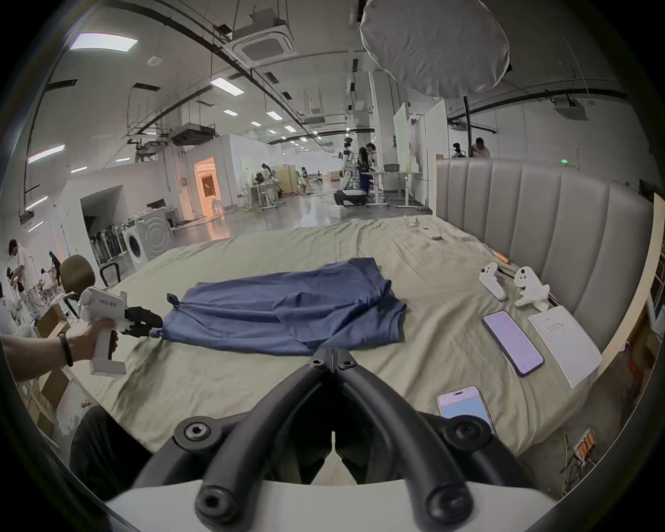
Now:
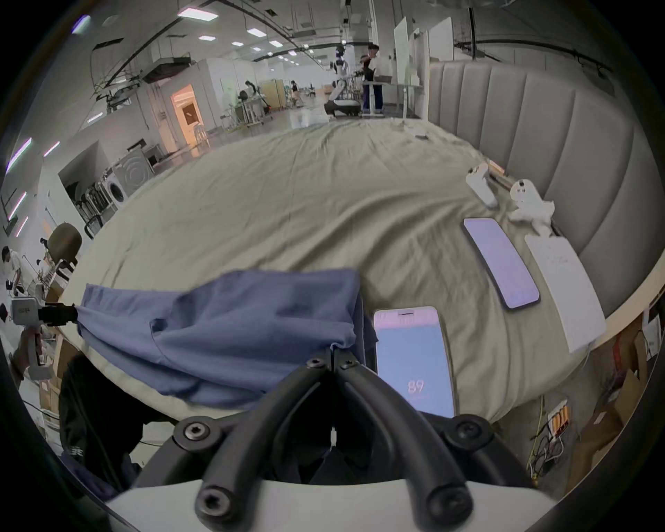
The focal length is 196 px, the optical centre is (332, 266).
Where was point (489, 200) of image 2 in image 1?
[500, 295]
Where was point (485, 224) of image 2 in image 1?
[498, 317]
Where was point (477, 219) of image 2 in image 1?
[493, 314]
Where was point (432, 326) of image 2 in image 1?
[476, 398]
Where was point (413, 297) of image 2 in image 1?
[459, 382]
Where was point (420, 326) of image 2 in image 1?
[469, 399]
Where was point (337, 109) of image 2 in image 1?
[346, 199]
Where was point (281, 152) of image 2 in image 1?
[320, 254]
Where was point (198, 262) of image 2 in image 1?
[271, 360]
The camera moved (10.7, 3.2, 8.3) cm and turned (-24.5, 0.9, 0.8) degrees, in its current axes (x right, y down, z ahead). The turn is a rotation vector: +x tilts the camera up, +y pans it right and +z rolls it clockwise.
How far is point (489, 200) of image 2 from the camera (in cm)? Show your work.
Match in image 1: (500, 295)
Lens distortion: too large to triangulate
Depth by eye ≈ 28.8 cm
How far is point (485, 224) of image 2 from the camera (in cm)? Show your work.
Match in image 1: (498, 317)
Lens distortion: too large to triangulate
Depth by eye ≈ 25.9 cm
